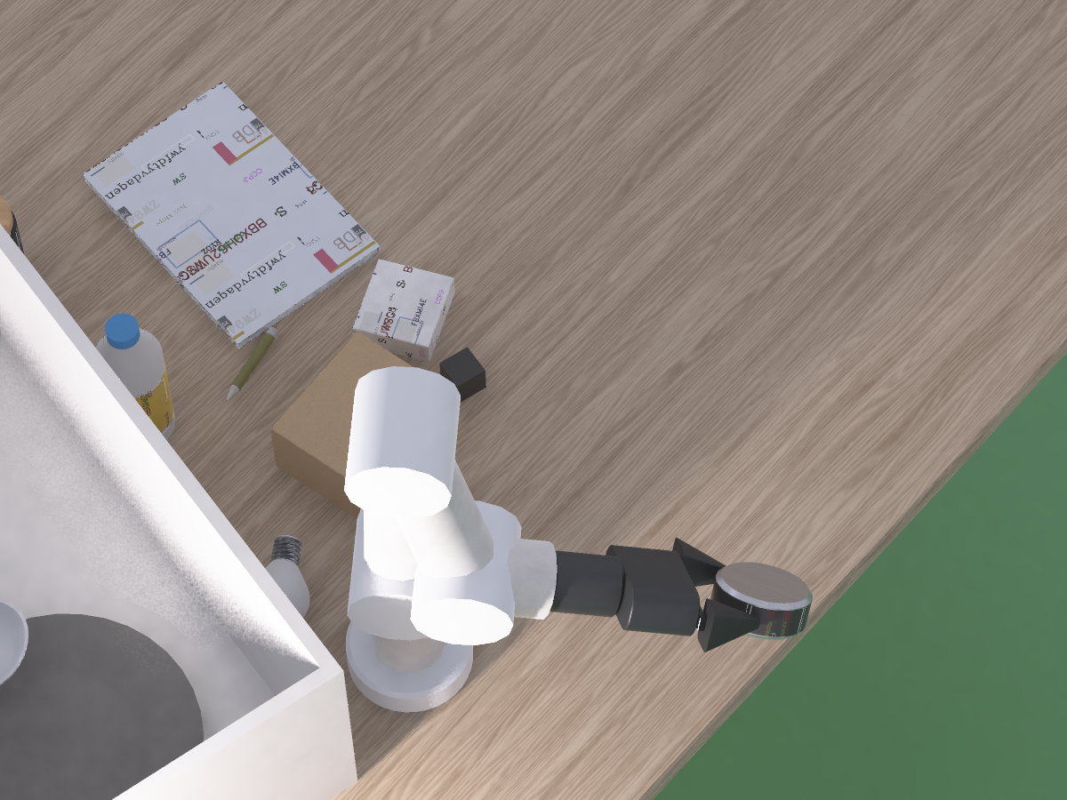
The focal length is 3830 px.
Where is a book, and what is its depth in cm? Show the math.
Pixel: (231, 214)
Edge pixels: (167, 271), (293, 155)
Size in the image = √((293 − 167)² + (271 − 155)²) = 171 px
Real size ≈ 17.3 cm
Distance = focal length × real size ÷ size in the image = 3830 × 17.3 ÷ 171 = 387.5 cm
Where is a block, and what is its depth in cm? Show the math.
Pixel: (464, 372)
Edge pixels: (450, 356), (477, 391)
Size in the image = √((477 − 450)² + (391 − 356)²) = 44 px
Real size ≈ 4.1 cm
Distance = focal length × real size ÷ size in the image = 3830 × 4.1 ÷ 44 = 356.9 cm
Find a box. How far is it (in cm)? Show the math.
Pixel: (405, 309)
Edge pixels: (388, 350), (418, 269)
Size in the image = √((418 − 388)² + (350 − 269)²) = 86 px
Real size ≈ 8.4 cm
Distance = focal length × real size ÷ size in the image = 3830 × 8.4 ÷ 86 = 374.1 cm
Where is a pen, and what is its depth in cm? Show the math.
Pixel: (252, 361)
Edge pixels: (226, 400), (274, 329)
Size in the image = √((274 − 226)² + (400 − 329)²) = 86 px
Real size ≈ 8.4 cm
Distance = focal length × real size ÷ size in the image = 3830 × 8.4 ÷ 86 = 374.1 cm
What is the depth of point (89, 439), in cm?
351.3
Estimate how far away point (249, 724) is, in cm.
315.6
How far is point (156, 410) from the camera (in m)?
3.492
